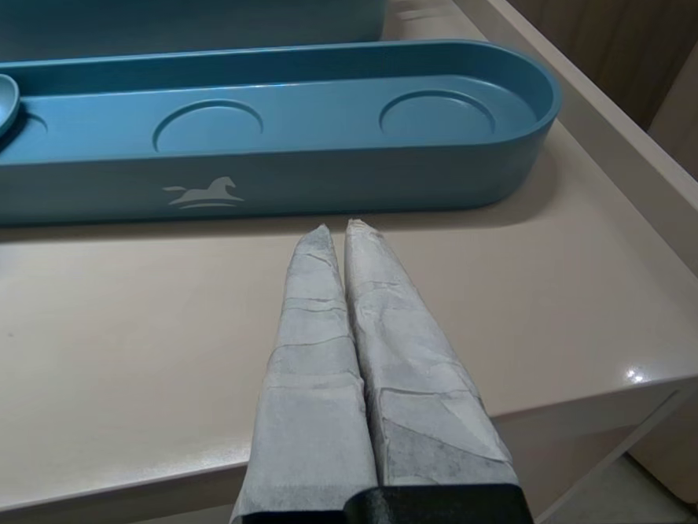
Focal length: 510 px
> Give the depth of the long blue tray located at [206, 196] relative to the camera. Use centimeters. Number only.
27.9
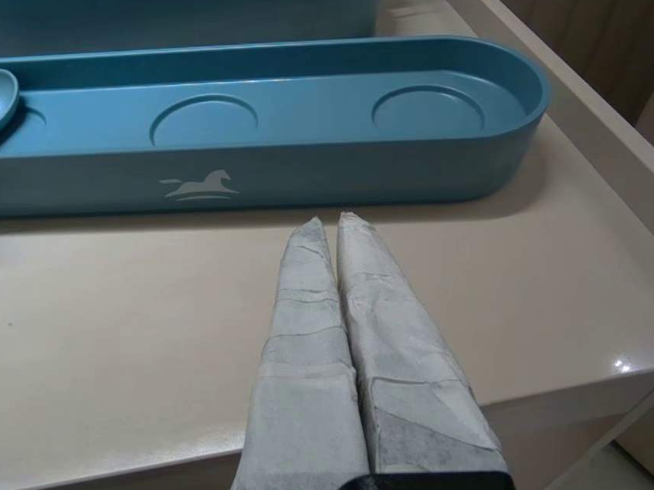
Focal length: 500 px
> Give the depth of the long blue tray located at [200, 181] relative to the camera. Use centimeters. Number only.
27.9
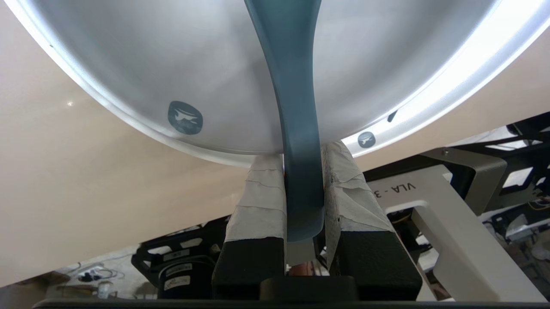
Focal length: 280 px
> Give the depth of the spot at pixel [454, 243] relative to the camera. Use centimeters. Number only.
33.1
